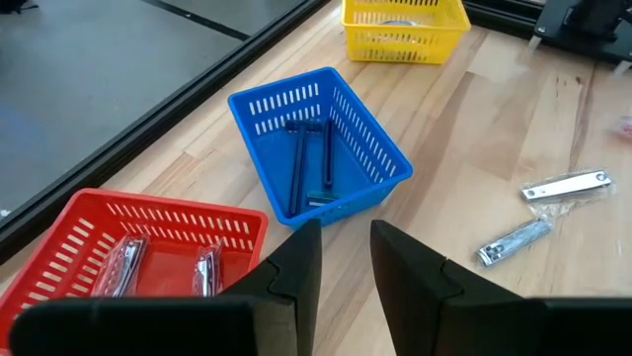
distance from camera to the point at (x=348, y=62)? approx. 16.8 in
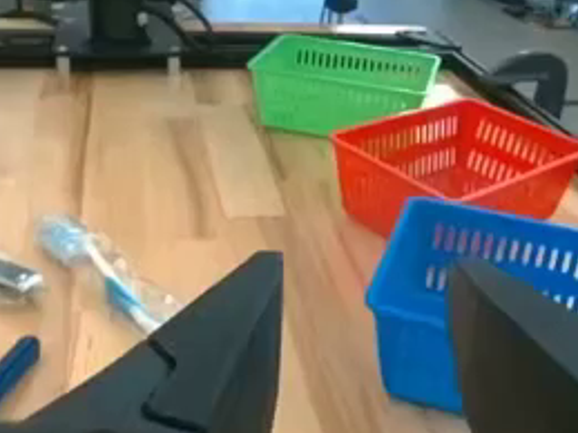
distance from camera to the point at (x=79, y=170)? approx. 20.9 in
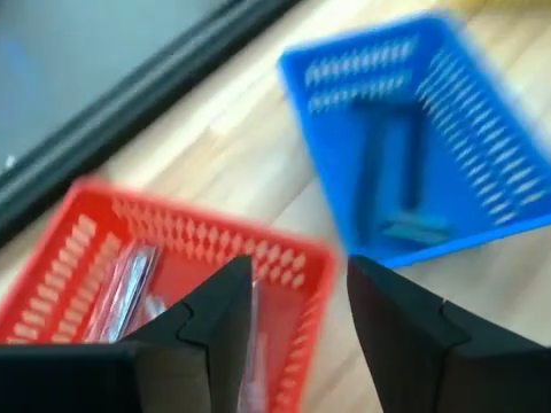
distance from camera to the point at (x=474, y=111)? approx. 9.0 in
